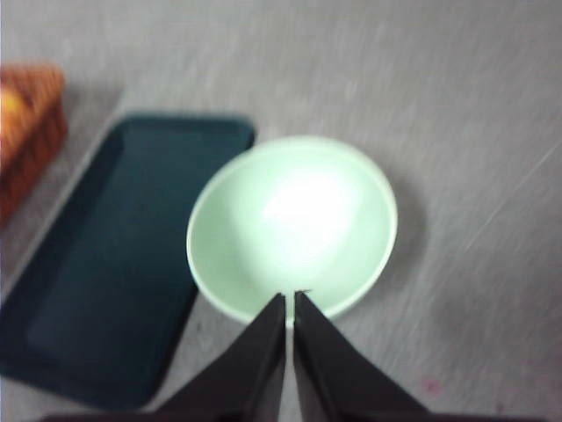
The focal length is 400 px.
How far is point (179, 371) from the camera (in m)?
0.272
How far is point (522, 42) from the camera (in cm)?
35.8
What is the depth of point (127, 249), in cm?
33.1
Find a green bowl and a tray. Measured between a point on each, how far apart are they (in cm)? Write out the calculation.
Green bowl: at (291, 227), depth ≈ 31.5 cm
Tray: at (106, 265), depth ≈ 32.8 cm
Gap in the image plane ≈ 15.5 cm
Depth gap = 32.8 - 31.5 = 1.3 cm
Total distance = √(gap in the image plane² + depth gap²) = √(15.5² + 1.3²) = 15.6 cm
